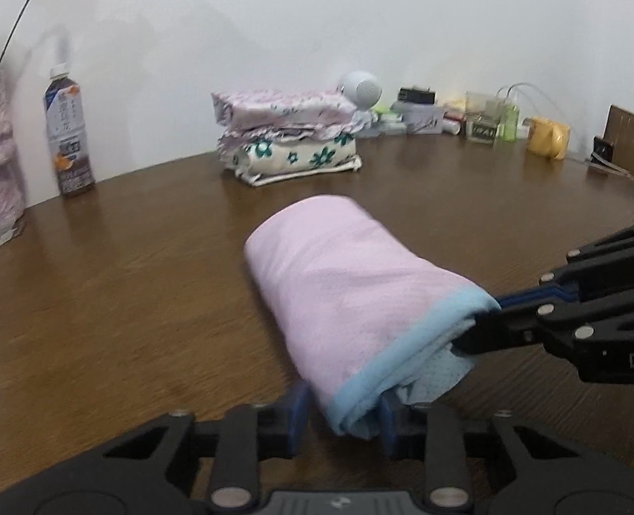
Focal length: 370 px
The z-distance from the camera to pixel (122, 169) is 0.566 m.
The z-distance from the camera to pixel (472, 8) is 0.727 m.
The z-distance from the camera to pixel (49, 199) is 0.491 m.
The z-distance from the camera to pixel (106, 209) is 0.415 m.
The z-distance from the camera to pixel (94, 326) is 0.223 m.
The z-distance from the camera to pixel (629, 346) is 0.085 m.
